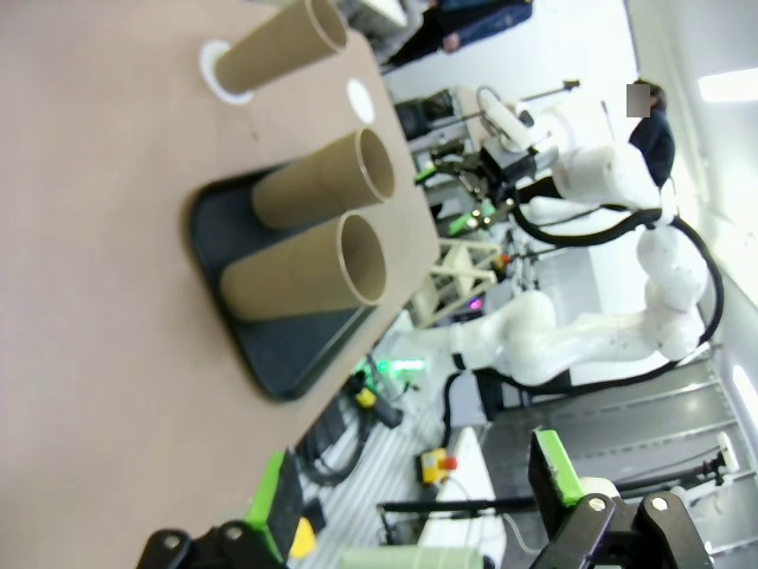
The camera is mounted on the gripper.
How much is the distance from the cup seen at 329,267 to the black tray seen at 288,352 in inches? -> About 7.6 inches.
What is the length of the cup seen at 329,267 at its widest or tallest, whichever is longer in inches? -> About 6.6 inches.
Give your best guess for how wide the cup seen at 329,267 is. In inches, please. -> About 2.9 inches.
Can you tell how far the cup seen at 329,267 is from the camera in inches? -> About 13.9 inches.
